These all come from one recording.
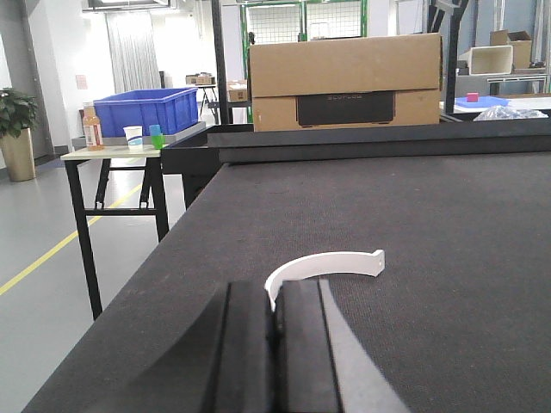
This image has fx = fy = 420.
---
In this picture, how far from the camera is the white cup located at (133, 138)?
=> 167.4 cm
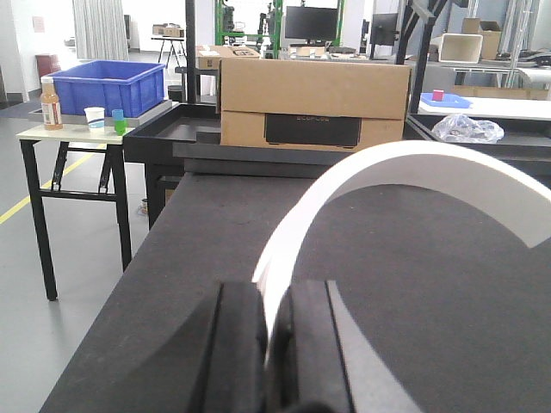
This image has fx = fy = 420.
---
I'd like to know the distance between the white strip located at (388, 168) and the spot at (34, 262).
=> 230.0 cm
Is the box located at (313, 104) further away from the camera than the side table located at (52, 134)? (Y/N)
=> N
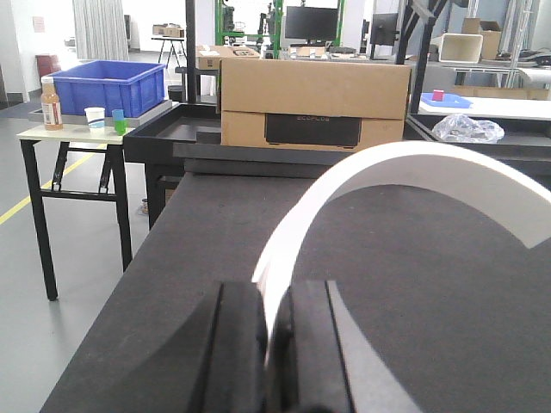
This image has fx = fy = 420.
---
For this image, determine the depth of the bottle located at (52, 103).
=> 160.0 cm
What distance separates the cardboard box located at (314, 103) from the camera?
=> 106.8 cm
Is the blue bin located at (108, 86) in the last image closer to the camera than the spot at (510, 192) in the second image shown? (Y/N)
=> N
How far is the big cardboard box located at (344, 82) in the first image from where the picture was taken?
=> 106.8 cm
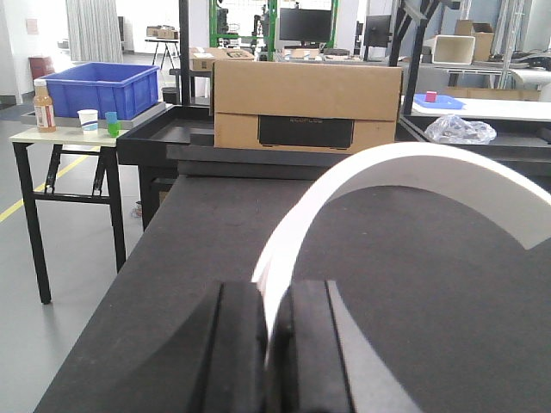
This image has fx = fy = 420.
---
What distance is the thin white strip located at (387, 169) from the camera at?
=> 17.3 cm
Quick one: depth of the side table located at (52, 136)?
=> 156.9 cm
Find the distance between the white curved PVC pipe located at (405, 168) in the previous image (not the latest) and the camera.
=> 16.9 cm
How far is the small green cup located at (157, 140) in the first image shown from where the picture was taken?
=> 163.1 cm
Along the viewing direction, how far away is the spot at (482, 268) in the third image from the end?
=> 73.9 cm
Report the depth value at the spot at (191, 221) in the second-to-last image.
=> 87.3 cm
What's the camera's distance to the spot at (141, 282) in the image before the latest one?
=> 67.4 cm
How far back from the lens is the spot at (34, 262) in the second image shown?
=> 211.0 cm
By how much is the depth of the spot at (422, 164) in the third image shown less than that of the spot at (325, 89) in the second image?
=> 89.1 cm
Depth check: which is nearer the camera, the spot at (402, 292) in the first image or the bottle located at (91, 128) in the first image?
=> The spot at (402, 292) in the first image
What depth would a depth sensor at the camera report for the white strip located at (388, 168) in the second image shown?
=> 16.6 cm
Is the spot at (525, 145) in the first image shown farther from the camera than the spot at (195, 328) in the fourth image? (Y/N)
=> Y
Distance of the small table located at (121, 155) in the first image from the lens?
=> 160.4 cm
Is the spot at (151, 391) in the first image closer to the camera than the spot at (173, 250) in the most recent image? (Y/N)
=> Y
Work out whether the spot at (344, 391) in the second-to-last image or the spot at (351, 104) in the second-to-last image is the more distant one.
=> The spot at (351, 104) in the second-to-last image
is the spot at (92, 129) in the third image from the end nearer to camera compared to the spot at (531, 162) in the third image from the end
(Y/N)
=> N
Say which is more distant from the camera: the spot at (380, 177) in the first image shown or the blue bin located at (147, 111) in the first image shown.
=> The blue bin located at (147, 111) in the first image shown
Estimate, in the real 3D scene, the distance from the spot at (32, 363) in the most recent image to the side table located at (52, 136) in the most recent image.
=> 81.2 cm
